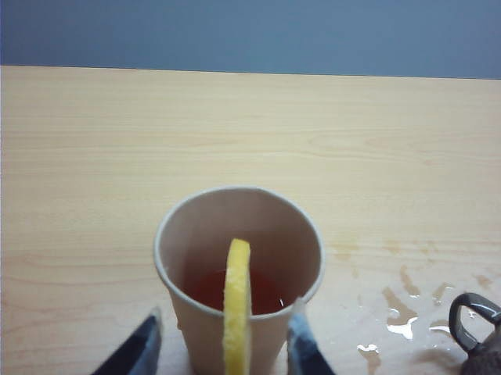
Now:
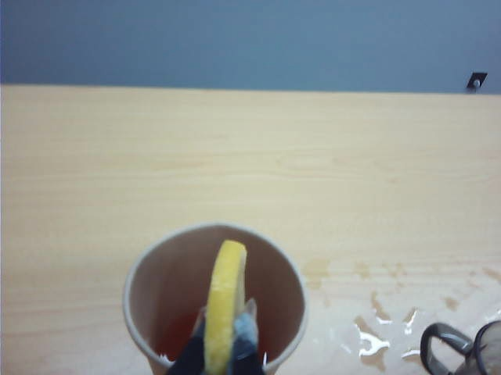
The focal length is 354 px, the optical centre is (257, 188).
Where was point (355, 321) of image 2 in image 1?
[382, 292]
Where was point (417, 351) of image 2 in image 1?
[446, 326]
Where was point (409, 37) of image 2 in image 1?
[451, 26]
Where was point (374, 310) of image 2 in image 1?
[403, 283]
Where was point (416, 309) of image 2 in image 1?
[446, 285]
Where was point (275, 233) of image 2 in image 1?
[306, 207]
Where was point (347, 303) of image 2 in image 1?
[376, 275]
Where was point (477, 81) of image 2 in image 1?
out of view
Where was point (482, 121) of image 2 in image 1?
out of view
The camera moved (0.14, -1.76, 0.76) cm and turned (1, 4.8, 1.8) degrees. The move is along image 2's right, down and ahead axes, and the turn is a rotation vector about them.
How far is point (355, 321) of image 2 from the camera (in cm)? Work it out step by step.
Same point in image 1: (382, 292)
Lens distortion: small
With the camera's turn undone = (382, 292) rotated by (-1, -4.8, -1.8) degrees = (353, 293)
Parallax in y = 293 - 321 = -28 px
Pixels from centre = 293 - 188 = 105 px
Depth = (focal length × move down - pixels from centre × move ahead) / parallax = (354 × (-1.76) - 105 × 0.76) / (-28) = (-623.04 - 79.8) / (-28) = -702.84 / (-28) = 25.1 cm
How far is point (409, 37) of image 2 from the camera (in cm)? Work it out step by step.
Same point in image 1: (451, 26)
Lens distortion: small
With the camera's turn undone = (451, 26) rotated by (-1, -4.8, -1.8) degrees = (408, 34)
Parallax in y = 34 - 37 = -3 px, too small to triangulate
Depth by eye ≈ 167.1 cm
